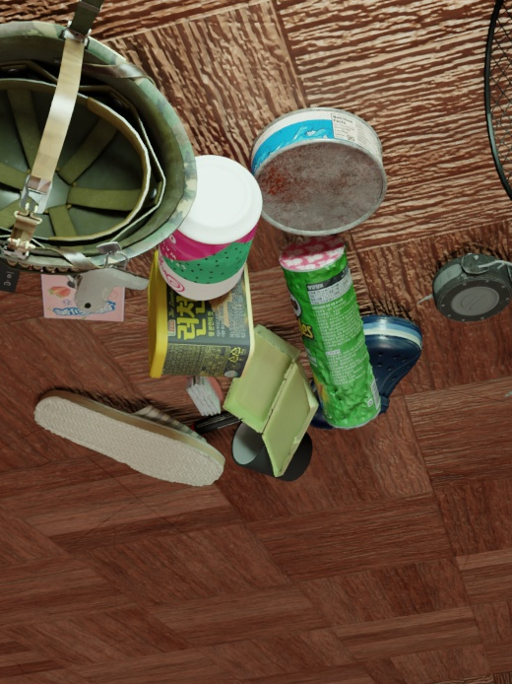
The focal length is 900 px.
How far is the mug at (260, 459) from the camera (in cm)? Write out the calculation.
Edge pixels: (231, 445), (311, 458)
True span across the line of sight ≈ 11.6 cm
Apparent span = √((311 − 231)² + (458 − 445)²) = 81 px
Distance from the camera = focal length × true span / apparent span = 900 × 11.6 / 81 = 128.9 cm
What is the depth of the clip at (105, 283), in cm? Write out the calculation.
Edge pixels: (74, 295), (148, 280)
True span across the line of sight ≈ 7.8 cm
Apparent span = √((148 − 74)² + (295 − 280)²) = 76 px
Distance from the camera = focal length × true span / apparent span = 900 × 7.8 / 76 = 92.4 cm
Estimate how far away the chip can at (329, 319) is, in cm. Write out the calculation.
Edge pixels: (309, 238), (353, 428)
True span across the line of sight ≈ 21.8 cm
Apparent span = √((353 − 309)² + (428 − 238)²) = 195 px
Distance from the camera = focal length × true span / apparent span = 900 × 21.8 / 195 = 100.6 cm
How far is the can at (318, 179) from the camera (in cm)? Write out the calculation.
Edge pixels: (251, 171), (385, 171)
True span across the line of sight ≈ 12.8 cm
Apparent span = 385 − 251 = 134 px
Distance from the camera = focal length × true span / apparent span = 900 × 12.8 / 134 = 86.0 cm
